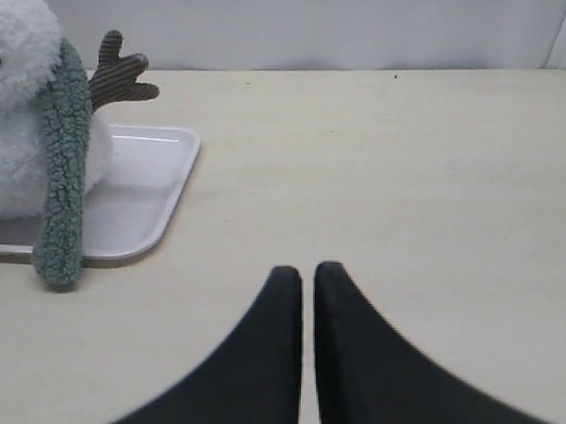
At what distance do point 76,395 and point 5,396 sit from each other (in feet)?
0.126

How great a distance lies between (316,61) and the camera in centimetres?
68.2

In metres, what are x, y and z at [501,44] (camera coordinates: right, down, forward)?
(0.278, -0.213, 0.671)

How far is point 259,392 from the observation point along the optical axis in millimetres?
68

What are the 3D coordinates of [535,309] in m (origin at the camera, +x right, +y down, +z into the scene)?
(0.168, 0.065, 0.362)

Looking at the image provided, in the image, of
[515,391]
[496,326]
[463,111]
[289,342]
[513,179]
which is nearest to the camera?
[289,342]

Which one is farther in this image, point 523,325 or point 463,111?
point 463,111

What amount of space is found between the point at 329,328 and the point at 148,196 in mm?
391

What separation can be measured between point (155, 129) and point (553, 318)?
1.273ft

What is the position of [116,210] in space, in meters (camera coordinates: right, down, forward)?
(-0.138, -0.002, 0.443)

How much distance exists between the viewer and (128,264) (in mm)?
393

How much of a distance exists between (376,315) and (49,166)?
1.064 feet

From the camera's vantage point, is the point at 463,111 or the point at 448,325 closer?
the point at 448,325

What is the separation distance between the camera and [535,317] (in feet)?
1.171

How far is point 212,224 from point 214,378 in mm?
360

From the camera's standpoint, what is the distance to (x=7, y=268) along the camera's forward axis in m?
0.388

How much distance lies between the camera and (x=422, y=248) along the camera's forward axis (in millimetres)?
410

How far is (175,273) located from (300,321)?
0.297 metres

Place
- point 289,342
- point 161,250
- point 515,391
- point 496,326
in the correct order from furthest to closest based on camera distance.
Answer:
point 161,250 > point 496,326 > point 515,391 > point 289,342

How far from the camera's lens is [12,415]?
0.977 feet

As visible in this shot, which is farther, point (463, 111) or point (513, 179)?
point (463, 111)

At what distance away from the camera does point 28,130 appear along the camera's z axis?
369mm

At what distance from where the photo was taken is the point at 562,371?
325 mm
